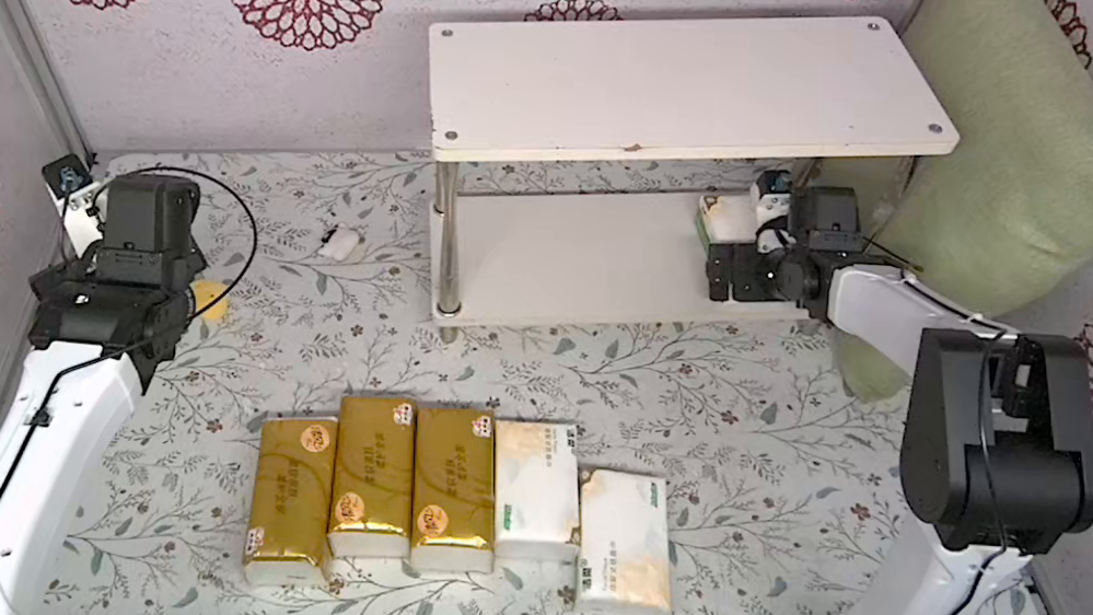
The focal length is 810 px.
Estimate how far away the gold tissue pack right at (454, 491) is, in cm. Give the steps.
True size ≈ 8.2 cm
Edges: (415, 490), (494, 492)
Size in the image = √((494 - 415)² + (492 - 490)²) = 79 px
Depth = focal length · true size / size in the image = 810 · 8.2 / 79 = 84.1 cm
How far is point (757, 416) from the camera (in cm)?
96.8
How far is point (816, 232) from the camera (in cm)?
79.7
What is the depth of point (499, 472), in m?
0.868
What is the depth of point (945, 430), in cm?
51.5
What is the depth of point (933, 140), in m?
0.773
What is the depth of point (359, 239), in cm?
112.6
